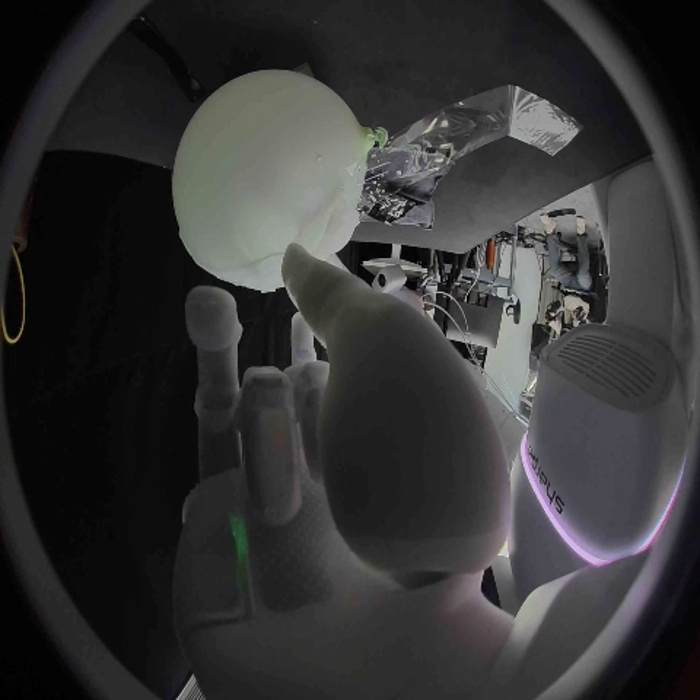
In camera coordinates, the spot at pixel (x=436, y=220) has a depth of 402 millimeters.
The spot at pixel (x=505, y=199) has a depth from the camera of 223 millimeters.
The camera depth at the spot at pixel (x=426, y=145) is 175 millimeters.
From where the picture was taken, the spot at pixel (x=446, y=235) is about 479 millimeters away.
Depth-wise, of the spot at pixel (x=258, y=331) and the spot at pixel (x=385, y=184), the nearer is the spot at pixel (x=385, y=184).
The distance from the camera to the spot at pixel (x=247, y=304) comes out to 871 millimeters.
Going straight from the spot at pixel (x=258, y=331) to the spot at pixel (x=436, y=220) covers 905 millimeters.
